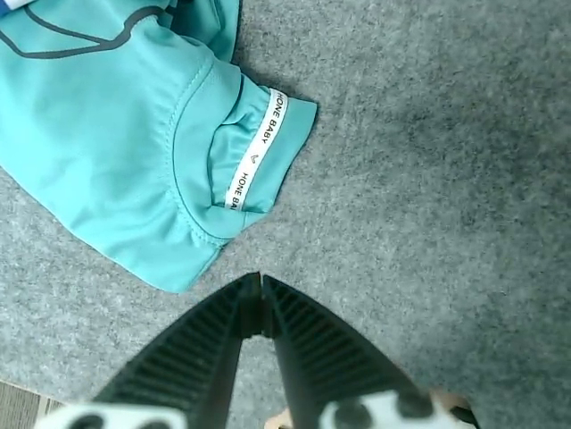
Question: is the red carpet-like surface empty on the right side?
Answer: Looks empty there, but the surface is grey, not red.

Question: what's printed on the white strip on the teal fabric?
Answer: It has dark lettering that reads HONE BABY, repeated along the strip.

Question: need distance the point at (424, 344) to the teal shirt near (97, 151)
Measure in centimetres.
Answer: ~21.0 cm

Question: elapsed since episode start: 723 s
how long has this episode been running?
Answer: It's been running for 723 s.

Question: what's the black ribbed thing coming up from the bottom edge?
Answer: Those are the gripper's two fingers, meeting at the tips.

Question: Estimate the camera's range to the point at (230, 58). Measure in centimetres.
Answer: Close to 22.0 cm.

